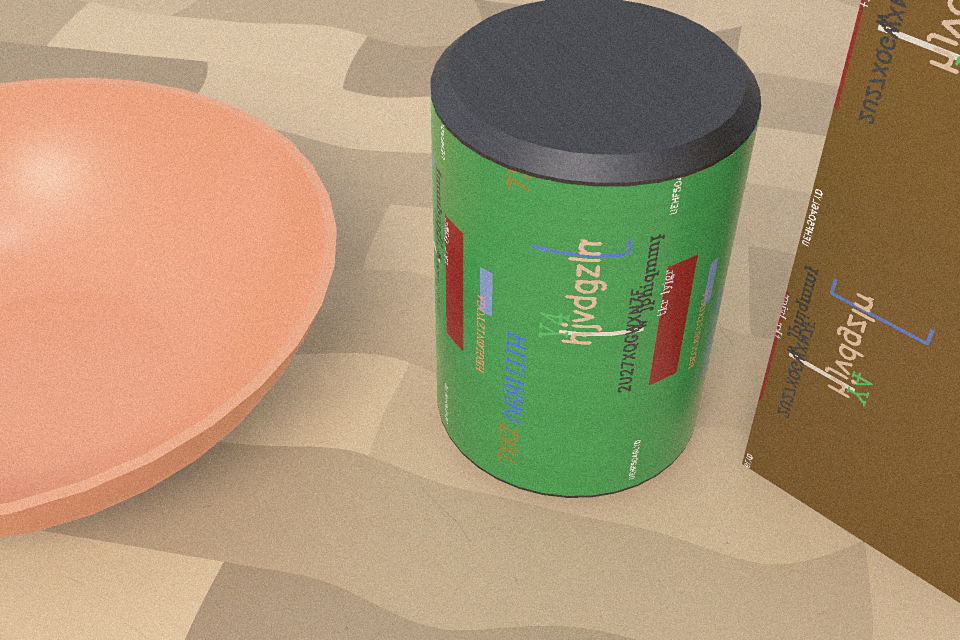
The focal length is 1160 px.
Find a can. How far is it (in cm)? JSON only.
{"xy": [583, 236], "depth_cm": 24.3}
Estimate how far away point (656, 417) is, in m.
0.29
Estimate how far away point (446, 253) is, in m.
0.27
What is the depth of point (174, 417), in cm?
32.1
